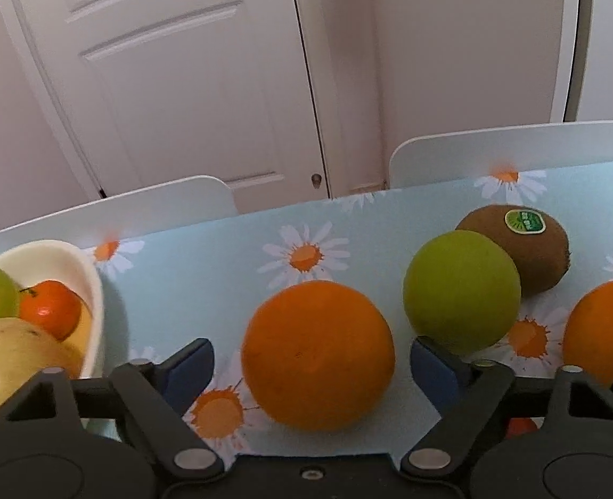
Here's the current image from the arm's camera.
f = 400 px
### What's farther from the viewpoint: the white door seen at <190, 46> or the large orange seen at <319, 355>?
It would be the white door.

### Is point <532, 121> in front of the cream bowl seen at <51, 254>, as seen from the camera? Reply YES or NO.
NO.

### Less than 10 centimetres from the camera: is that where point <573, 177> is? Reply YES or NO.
NO.

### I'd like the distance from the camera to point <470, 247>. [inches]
6.1 inches from the camera.

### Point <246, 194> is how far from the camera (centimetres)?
134.9 centimetres from the camera.

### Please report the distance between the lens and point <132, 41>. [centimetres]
92.6 centimetres or so.

